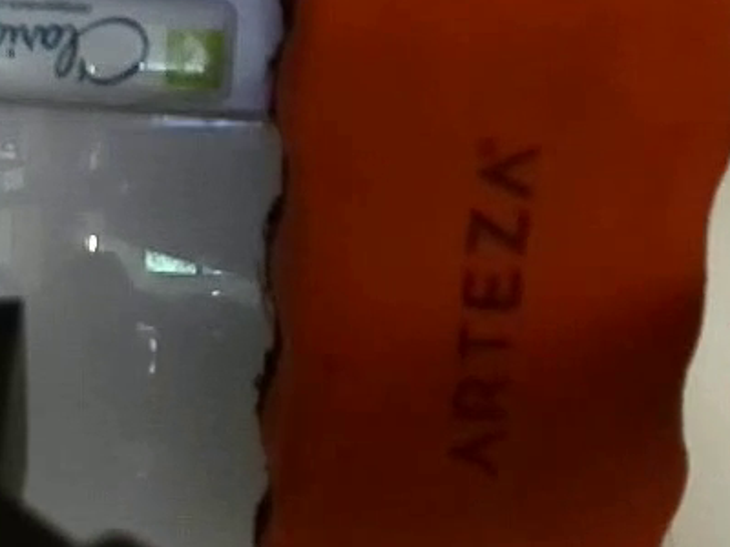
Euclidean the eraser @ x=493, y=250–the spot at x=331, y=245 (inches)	0.8
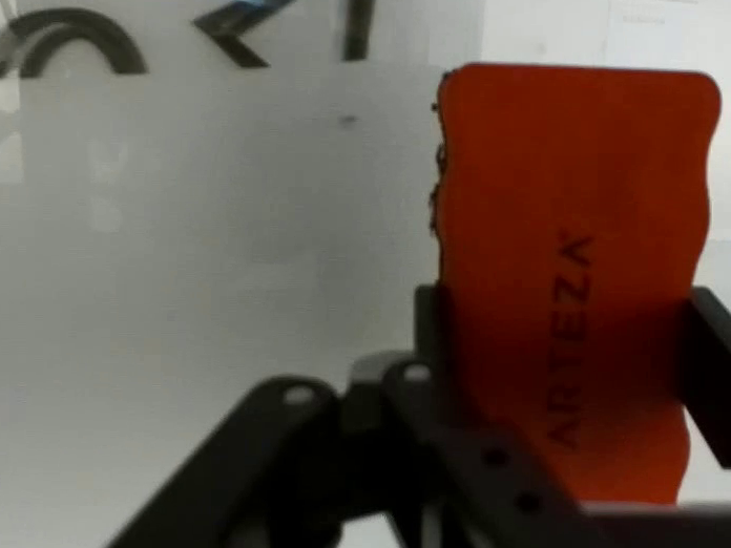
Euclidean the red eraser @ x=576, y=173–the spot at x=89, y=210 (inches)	5.3
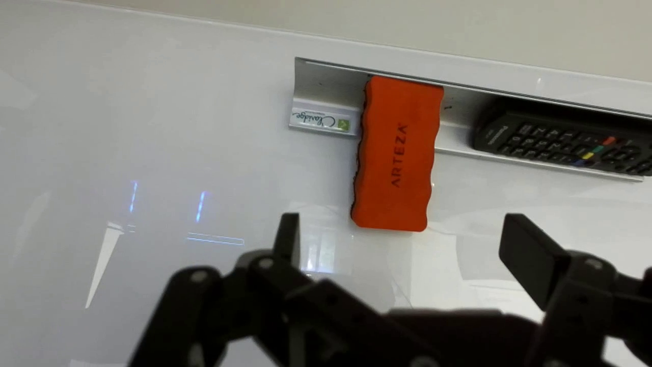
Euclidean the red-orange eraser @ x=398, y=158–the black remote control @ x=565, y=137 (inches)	5.3
